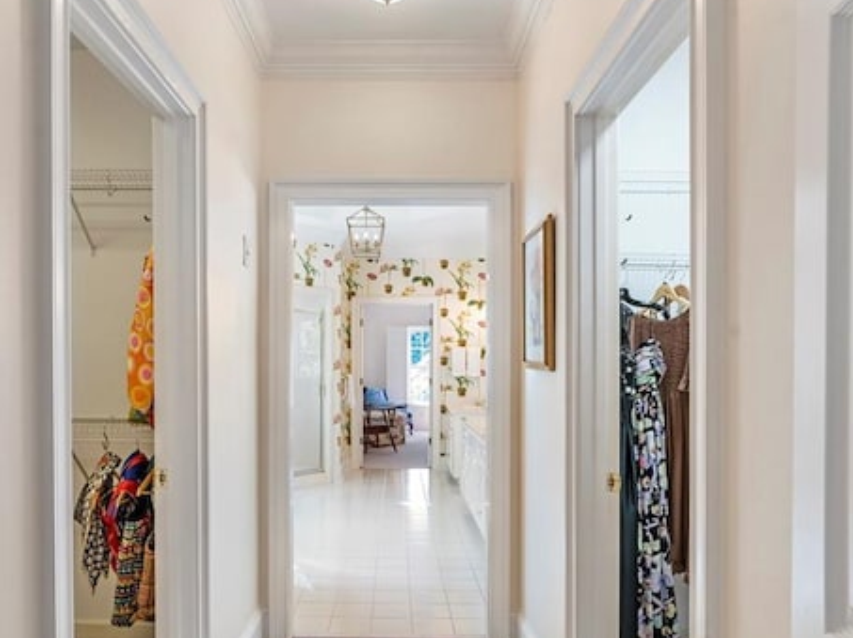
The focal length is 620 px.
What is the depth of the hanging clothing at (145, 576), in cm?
227.9
